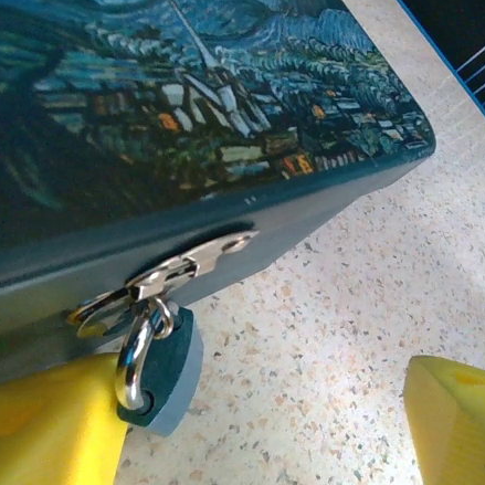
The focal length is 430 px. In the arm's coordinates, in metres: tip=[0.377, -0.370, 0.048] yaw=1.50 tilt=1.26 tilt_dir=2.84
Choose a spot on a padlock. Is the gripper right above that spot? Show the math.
Padlock: at (171, 368)
Going straight down, the gripper lands at: (191, 414)
Error right in the image ≈ -0.018 m
Error up in the image ≈ 0.001 m
Image right, in the arm's axes = (cos(yaw), sin(yaw)) = (cos(1.50), sin(1.50)) = (0.071, 0.997)
Image up, in the arm's axes = (-sin(yaw), cos(yaw)) = (-0.997, 0.071)
Move = error right · image right + error up · image up = -0.018 · (0.071, 0.997) + 0.001 · (-0.997, 0.071) = (-0.002, -0.018) m
New position = tip + move = (0.377, -0.370) + (-0.002, -0.018) = (0.375, -0.388) m
Length of the move = √((-0.002)² + (-0.018)²) = 0.018 m
Lined up (within 0.02 m)? 0.018 < 0.02, so yes
